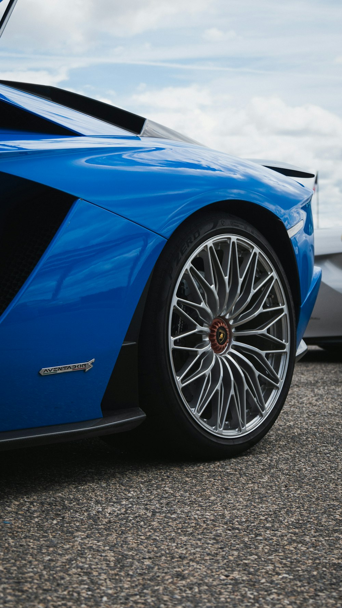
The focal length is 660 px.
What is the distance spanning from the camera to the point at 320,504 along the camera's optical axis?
6.59 ft

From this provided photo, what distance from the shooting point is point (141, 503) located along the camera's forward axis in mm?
1996

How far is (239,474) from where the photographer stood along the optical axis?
2.33 metres

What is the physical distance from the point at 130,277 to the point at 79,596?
1.00 meters

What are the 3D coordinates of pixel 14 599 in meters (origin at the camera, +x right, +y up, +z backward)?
(-0.33, -0.62, -1.37)

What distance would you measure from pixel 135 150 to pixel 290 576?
1.41 meters

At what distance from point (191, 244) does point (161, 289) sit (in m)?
0.22

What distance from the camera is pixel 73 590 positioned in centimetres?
142

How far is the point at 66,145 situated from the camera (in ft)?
6.76

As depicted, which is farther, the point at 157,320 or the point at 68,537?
the point at 157,320

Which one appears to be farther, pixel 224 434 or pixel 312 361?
pixel 312 361

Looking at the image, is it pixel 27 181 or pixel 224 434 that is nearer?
pixel 27 181

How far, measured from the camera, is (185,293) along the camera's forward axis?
2457 mm

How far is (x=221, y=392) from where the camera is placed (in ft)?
8.08

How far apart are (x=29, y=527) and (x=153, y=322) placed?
0.77 metres

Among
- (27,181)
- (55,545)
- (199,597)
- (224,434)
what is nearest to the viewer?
(199,597)

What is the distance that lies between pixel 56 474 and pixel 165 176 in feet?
3.59

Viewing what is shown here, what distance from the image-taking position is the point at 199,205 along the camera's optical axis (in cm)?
232

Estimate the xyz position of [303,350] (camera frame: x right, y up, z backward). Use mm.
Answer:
(601, -209, -2980)

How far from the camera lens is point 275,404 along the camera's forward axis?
2668 millimetres

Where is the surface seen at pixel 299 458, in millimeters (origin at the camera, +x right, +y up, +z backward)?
(492, -593, -2518)

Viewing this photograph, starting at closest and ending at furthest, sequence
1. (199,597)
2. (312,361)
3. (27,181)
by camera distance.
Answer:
(199,597), (27,181), (312,361)

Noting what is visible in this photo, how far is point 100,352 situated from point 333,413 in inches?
69.5
